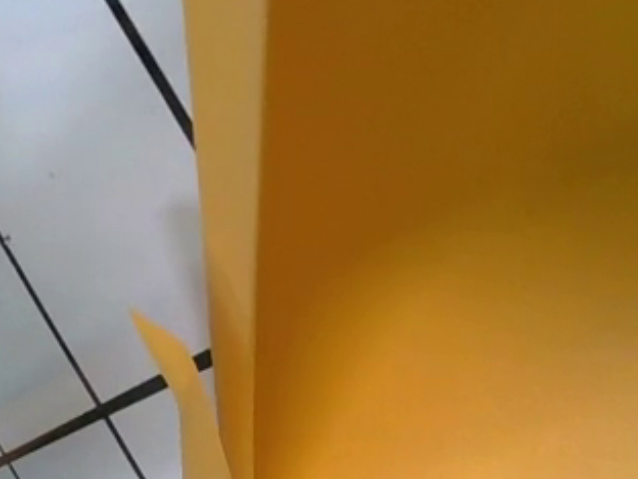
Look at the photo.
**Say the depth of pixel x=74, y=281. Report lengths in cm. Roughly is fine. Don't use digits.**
Twenty-one centimetres.

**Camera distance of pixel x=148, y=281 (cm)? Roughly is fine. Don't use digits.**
Eighteen centimetres.

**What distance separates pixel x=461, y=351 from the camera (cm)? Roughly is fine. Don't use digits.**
Twelve centimetres.

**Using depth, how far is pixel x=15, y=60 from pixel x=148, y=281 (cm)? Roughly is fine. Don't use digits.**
Six centimetres.

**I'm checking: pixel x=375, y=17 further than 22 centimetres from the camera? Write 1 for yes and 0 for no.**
0

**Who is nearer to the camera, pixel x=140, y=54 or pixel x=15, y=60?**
Pixel x=140, y=54.

